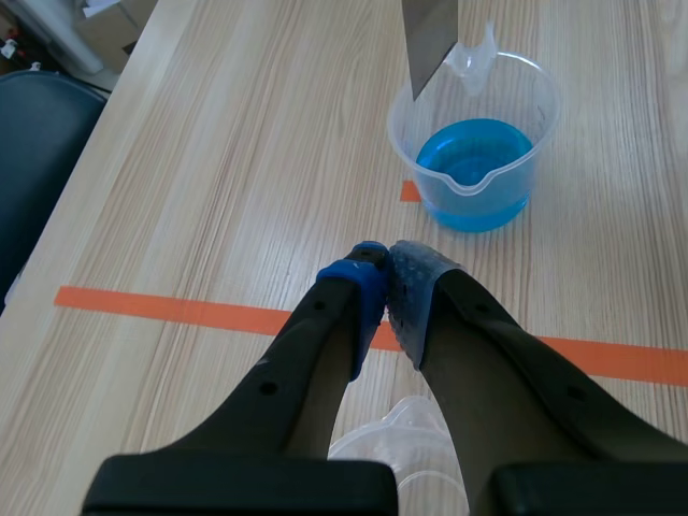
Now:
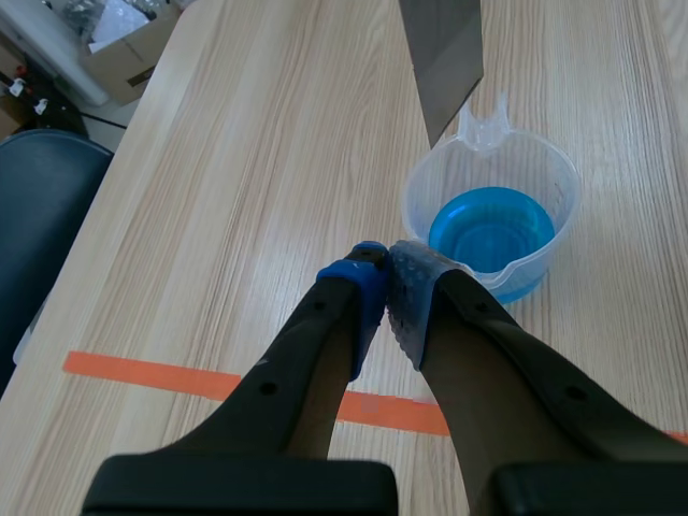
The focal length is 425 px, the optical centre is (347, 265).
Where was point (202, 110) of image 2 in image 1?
[197, 57]
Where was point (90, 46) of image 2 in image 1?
[85, 11]
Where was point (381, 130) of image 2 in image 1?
[373, 74]
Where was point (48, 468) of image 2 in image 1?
[40, 393]
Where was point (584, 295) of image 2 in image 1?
[563, 224]
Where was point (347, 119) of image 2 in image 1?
[341, 64]
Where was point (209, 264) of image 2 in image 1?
[200, 203]
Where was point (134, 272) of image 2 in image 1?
[126, 211]
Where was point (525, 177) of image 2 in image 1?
[510, 106]
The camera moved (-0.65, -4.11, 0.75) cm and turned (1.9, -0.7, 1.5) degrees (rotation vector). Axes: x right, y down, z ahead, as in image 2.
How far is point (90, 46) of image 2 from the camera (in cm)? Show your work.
Match in image 1: (85, 11)
Lens distortion: small
With the camera's turn undone = (85, 11) rotated by (-1.9, 0.7, -1.5) degrees = (91, 38)
Parallax in y = 38 − 46 = -8 px, too small to triangulate
Depth ≈ 182.2 cm
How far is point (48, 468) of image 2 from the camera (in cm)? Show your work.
Match in image 1: (40, 393)
Lens distortion: small
With the camera's turn undone = (40, 393) rotated by (-1.9, 0.7, -1.5) degrees = (48, 415)
Parallax in y = 415 − 468 = -53 px
Pixels from centre = 415 − 265 = 150 px
Depth = (focal length × move down − pixels from centre × move ahead) / parallax = (425 × (-4.11) − 150 × 0.75) / (-53) = (-1746.75 − 112.5) / (-53) = -1859.25 / (-53) = 35.1 cm
